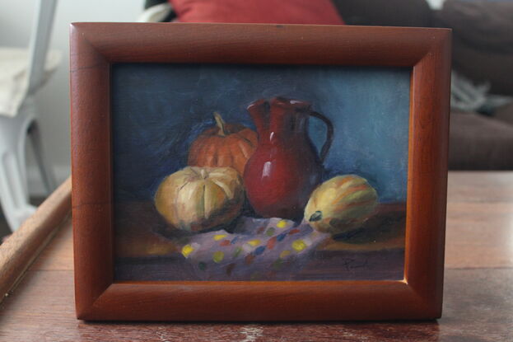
Prompt: 100 mm of clearance, enough for the framed painting located at column 258, row 171? Reply YES or NO.
Response: NO

Prompt: camera to the framed painting located at column 258, row 171 distance pls
Use millimetres.
Response: about 514 mm

